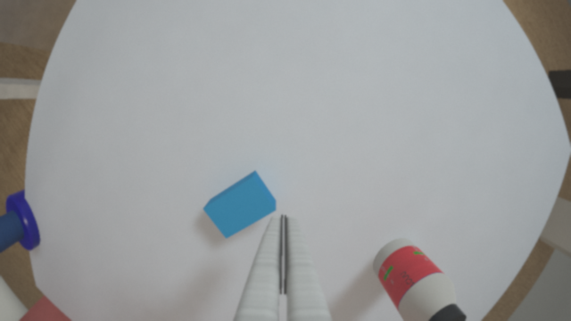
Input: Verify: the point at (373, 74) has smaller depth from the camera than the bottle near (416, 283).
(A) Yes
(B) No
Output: (B)
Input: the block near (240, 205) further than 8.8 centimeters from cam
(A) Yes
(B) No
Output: (A)
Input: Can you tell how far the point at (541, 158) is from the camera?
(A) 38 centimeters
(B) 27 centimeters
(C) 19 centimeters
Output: (C)
